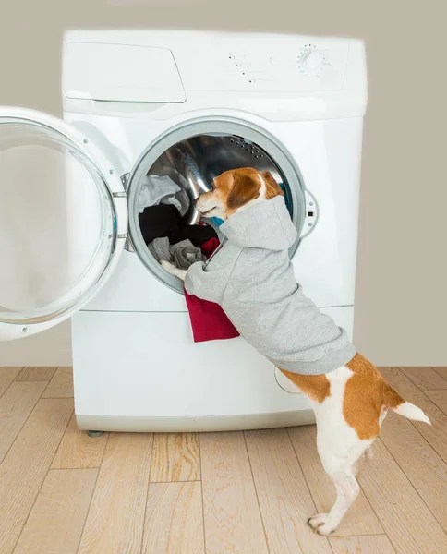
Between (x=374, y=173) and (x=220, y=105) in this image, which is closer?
(x=220, y=105)

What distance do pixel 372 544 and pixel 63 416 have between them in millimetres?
1029

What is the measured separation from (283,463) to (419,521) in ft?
1.26

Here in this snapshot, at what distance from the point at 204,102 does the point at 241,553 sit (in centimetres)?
105

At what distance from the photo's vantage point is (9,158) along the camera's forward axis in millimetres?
1493

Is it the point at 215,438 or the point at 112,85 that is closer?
the point at 112,85

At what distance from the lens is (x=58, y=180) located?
1.53 metres

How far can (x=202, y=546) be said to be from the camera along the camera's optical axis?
132 centimetres

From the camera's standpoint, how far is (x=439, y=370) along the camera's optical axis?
94.7 inches

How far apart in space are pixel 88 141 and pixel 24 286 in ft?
1.32

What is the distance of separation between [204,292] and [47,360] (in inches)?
45.4

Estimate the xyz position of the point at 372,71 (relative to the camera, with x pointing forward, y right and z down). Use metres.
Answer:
(2.23, 0.54, -0.74)

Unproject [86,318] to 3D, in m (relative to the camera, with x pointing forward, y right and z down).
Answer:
(1.66, -0.37, 0.11)

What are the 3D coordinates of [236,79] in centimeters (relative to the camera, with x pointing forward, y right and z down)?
(156, 3, -50)

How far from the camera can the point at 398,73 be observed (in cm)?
224

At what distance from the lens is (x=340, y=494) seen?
53.1 inches

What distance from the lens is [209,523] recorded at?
1396mm

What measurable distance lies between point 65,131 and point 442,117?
1.49 m

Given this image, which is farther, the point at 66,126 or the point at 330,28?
the point at 330,28

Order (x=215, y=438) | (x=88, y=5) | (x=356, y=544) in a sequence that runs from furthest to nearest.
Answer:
(x=88, y=5), (x=215, y=438), (x=356, y=544)

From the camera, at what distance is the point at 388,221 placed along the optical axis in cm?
233

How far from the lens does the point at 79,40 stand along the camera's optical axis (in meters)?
1.52

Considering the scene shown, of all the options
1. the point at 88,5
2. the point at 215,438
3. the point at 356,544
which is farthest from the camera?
the point at 88,5
